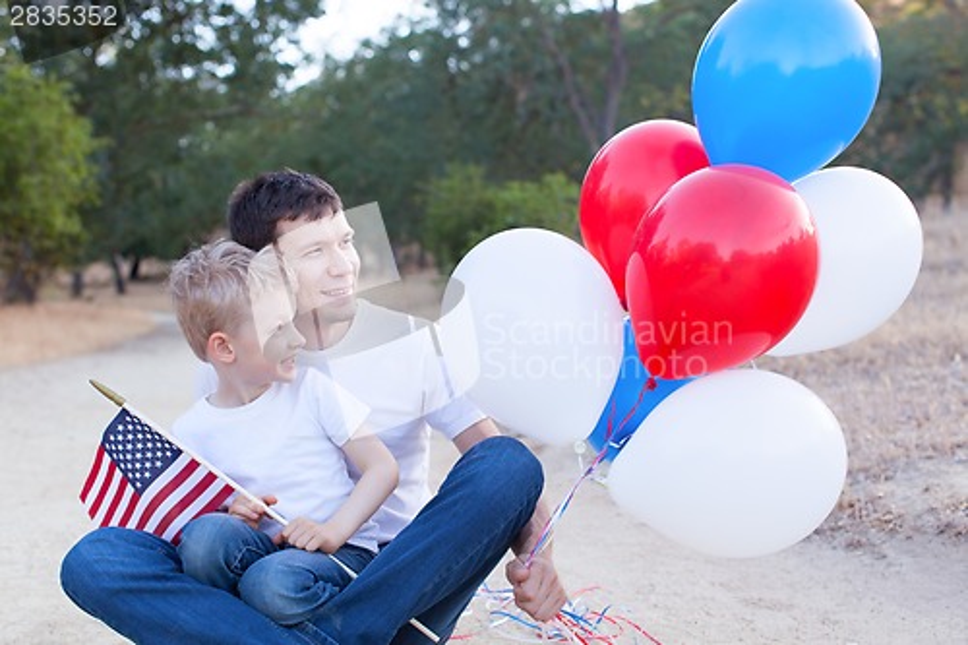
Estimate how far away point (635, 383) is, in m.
2.750
